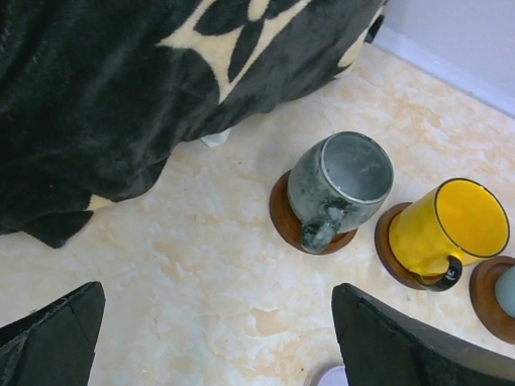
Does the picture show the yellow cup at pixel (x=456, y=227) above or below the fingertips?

above

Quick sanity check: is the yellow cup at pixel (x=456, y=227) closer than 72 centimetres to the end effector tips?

yes

